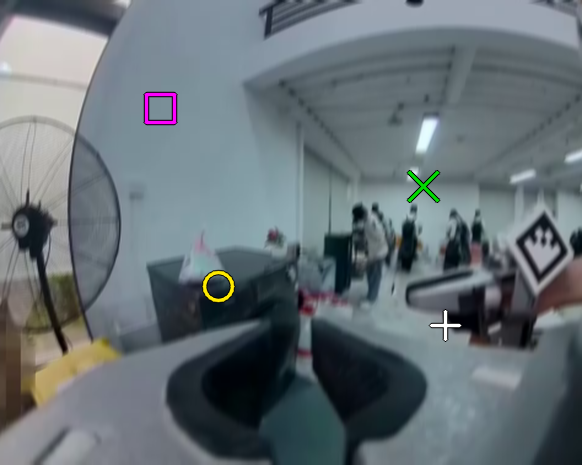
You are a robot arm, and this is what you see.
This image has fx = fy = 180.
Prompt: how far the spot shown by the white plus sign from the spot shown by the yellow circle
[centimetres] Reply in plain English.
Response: The distance separating the spot shown by the white plus sign and the spot shown by the yellow circle is roughly 265.9 cm.

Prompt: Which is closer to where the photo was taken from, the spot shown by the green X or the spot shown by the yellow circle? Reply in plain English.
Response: For the spot shown by the green X versus the spot shown by the yellow circle, closer to the camera is the spot shown by the yellow circle.

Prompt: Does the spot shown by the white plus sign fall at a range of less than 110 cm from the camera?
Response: no

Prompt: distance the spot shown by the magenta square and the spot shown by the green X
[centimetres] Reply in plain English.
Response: The segment joining the spot shown by the magenta square and the spot shown by the green X has a length of 559.3 cm.

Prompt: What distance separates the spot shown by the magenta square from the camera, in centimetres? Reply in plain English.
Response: The camera is separated from the spot shown by the magenta square by 88.8 cm.

